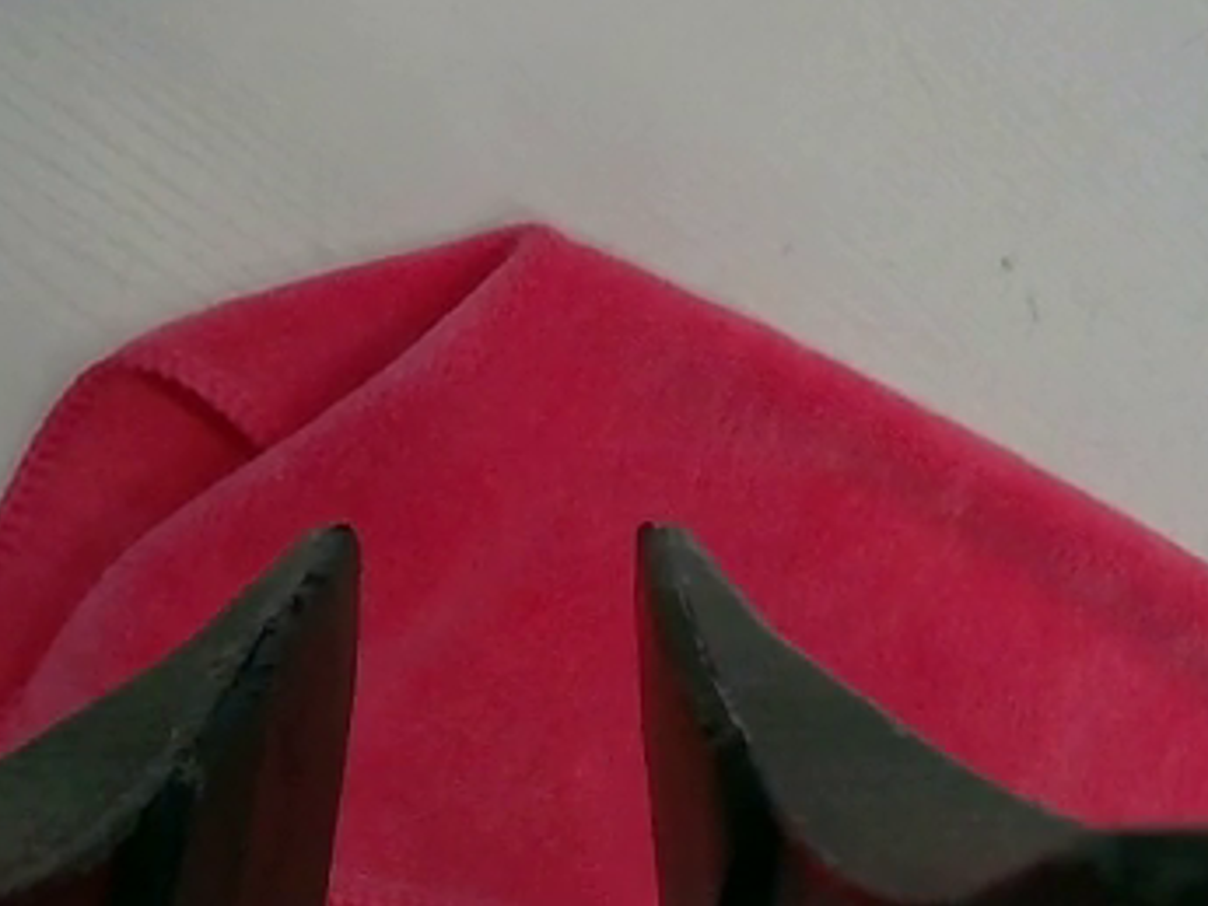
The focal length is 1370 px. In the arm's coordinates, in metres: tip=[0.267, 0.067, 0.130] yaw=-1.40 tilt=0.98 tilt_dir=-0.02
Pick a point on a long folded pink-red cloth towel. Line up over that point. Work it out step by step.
Long folded pink-red cloth towel: at (835, 550)
Spot straight below the gripper: (356, 508)
Gap right in the picture ≈ 0.101 m
Gap up in the picture ≈ -0.009 m
Picture right, in the arm's axes = (cos(yaw), sin(yaw)) = (cos(-1.40), sin(-1.40)) = (0.170, -0.985)
Picture up, in the arm's axes = (-sin(yaw), cos(yaw)) = (0.985, 0.170)
Move = gap right * picture right + gap up * picture up = 0.101 * (0.170, -0.985) + (-0.009) * (0.985, 0.170) = (0.008, -0.101) m
New position = tip + move = (0.267, 0.067) + (0.008, -0.101) = (0.275, -0.034) m
Length of the move = sqrt(0.008^2 + (-0.101)^2) = 0.101 m
Lined up before moving (within 0.02 m)? 0.101 >= 0.02, so no
